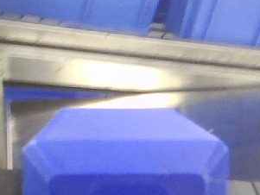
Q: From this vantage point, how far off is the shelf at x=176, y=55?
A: Measured from the camera, the shelf at x=176, y=55 is 655mm away.
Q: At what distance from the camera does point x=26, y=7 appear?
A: The depth of point x=26, y=7 is 618mm.
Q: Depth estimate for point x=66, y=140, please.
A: The depth of point x=66, y=140 is 89mm.
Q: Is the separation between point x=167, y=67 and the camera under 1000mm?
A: Yes.
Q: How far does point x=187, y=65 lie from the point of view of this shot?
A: From where the picture was taken, point x=187, y=65 is about 655mm away.
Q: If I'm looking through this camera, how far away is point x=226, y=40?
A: Point x=226, y=40 appears at a camera distance of 702mm.
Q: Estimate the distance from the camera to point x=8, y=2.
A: From the lens, point x=8, y=2 is about 606mm away.
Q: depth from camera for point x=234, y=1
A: The photo places point x=234, y=1 at a depth of 672mm.
